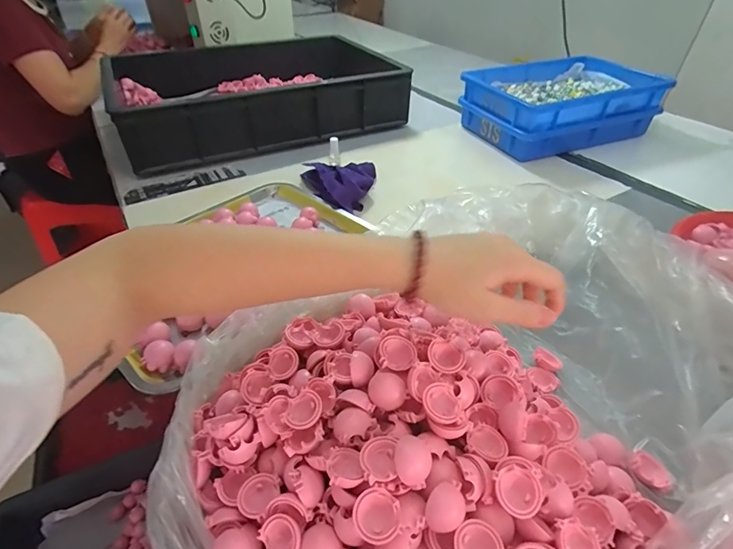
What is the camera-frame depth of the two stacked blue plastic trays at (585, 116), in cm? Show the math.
Opposite edges: (461, 113), (675, 84)
Real size across the view ≈ 48.1 cm
Size in pixels = √((675 − 461)² + (113 − 84)²) = 216 px
Focal length ≈ 400 px
Distance from the camera = focal length × real size / size in pixels = 400 × 48.1 / 216 = 89.1 cm
